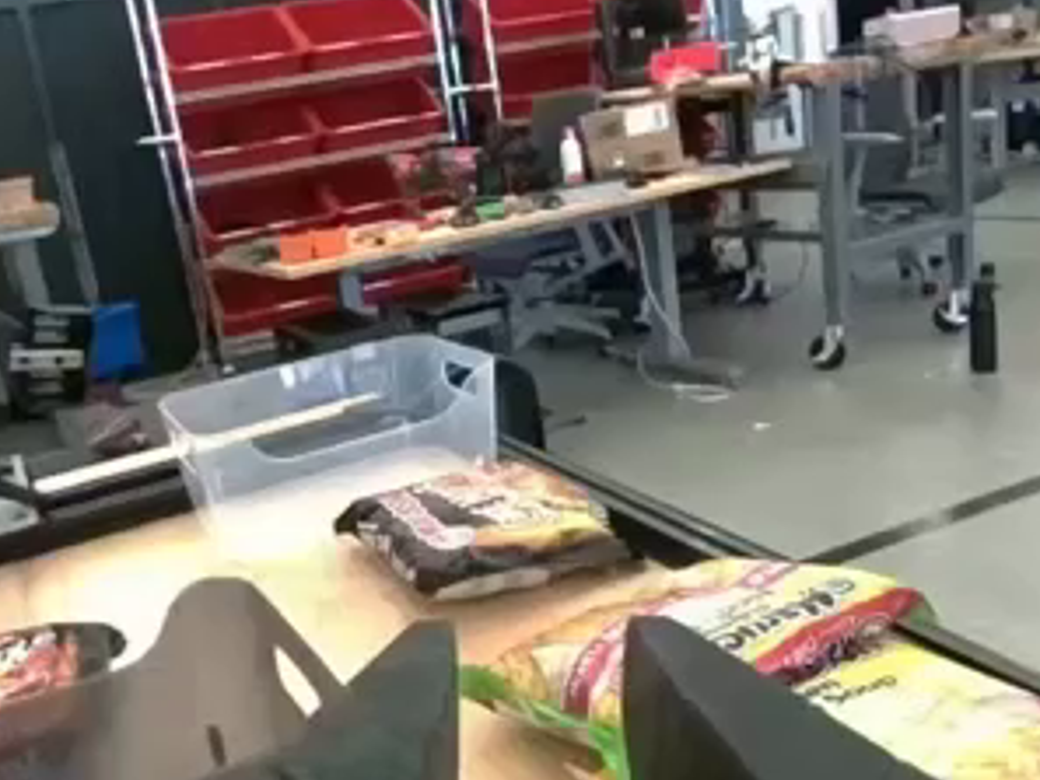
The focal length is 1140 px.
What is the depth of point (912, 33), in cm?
360.1
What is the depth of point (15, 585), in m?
0.694
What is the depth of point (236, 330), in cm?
395.1
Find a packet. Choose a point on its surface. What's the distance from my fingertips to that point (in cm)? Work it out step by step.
Where the fingertips would meet: at (533, 664), depth ≈ 10.9 cm
Packet: at (484, 529), depth ≈ 56.0 cm
Ahead = object depth - fingertip depth = 56.0 - 10.9 = 45.1 cm
Right of the fingertips ≈ 2.0 cm
Down from the fingertips ≈ 1.0 cm
Total distance = √(ahead² + right² + down²) = √(45.1² + 2.0² + 1.0²) = 45.2 cm
